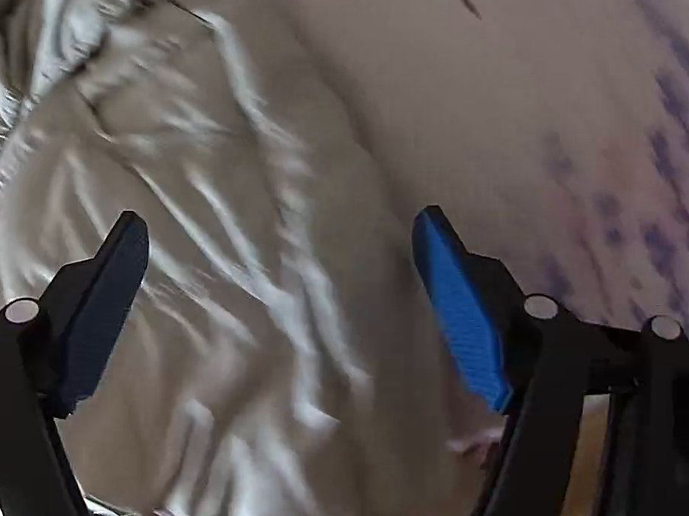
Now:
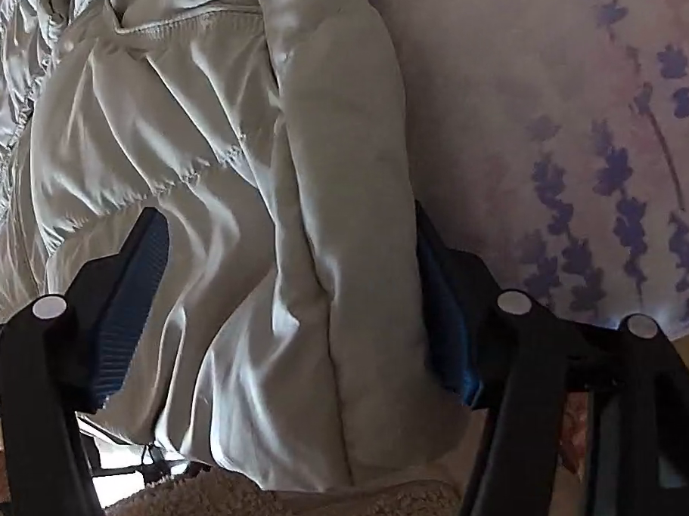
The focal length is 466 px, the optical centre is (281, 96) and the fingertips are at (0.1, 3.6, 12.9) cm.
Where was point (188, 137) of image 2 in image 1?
[189, 251]
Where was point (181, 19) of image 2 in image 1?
[177, 140]
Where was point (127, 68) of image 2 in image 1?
[118, 178]
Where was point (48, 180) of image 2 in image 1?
[27, 271]
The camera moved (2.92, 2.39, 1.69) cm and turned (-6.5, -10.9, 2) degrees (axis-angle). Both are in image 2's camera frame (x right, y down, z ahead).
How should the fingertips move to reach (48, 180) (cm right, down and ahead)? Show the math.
Match in image 1: (27, 271)
Lens distortion: too large to triangulate
Estimated depth ≈ 20.4 cm
Right of the camera ≈ -11.3 cm
Down from the camera ≈ 4.1 cm
Offset = (right, down, depth) − fingertips = (-11.3, 4.1, 20.4) − (0.1, 3.6, 12.9) = (-11.4, 0.5, 7.5) cm
Is that point where the fingertips would close? no
